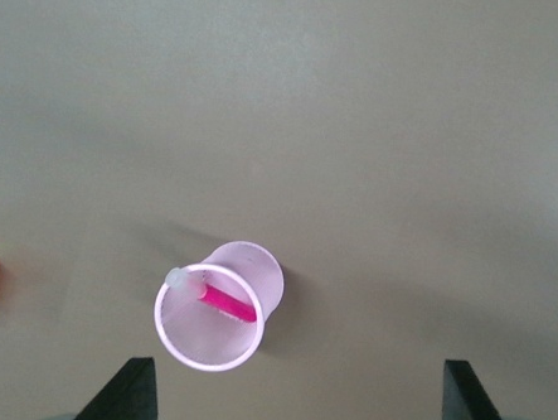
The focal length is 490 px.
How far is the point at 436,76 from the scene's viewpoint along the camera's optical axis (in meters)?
0.418

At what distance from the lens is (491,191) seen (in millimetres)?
424

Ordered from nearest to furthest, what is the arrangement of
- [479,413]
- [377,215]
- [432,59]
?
[479,413] → [432,59] → [377,215]

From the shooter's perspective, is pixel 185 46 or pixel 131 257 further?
pixel 131 257

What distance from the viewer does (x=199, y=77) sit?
46.3cm

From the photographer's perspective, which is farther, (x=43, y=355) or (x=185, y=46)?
(x=43, y=355)

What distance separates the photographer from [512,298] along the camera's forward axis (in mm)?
436

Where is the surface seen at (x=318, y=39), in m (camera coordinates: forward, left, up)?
(0.434, -0.036, 0.152)

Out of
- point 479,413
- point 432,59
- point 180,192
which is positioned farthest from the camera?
point 180,192

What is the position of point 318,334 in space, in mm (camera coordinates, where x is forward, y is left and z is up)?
(481, -39, -123)

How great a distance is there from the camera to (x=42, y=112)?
0.502m

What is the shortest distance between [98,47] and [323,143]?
9.12 inches

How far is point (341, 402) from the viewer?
0.488 metres

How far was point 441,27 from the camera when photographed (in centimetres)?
41.0

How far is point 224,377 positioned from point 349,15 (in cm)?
37.3

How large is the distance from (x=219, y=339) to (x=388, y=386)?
0.174m

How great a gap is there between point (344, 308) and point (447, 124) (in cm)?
19.9

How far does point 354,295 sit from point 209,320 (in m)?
0.139

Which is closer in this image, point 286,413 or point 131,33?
point 131,33

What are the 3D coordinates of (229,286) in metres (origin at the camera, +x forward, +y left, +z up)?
(0.482, 0.046, -0.074)

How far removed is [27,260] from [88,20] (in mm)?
251

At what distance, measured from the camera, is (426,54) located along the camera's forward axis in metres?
0.416

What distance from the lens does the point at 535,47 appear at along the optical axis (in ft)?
1.299
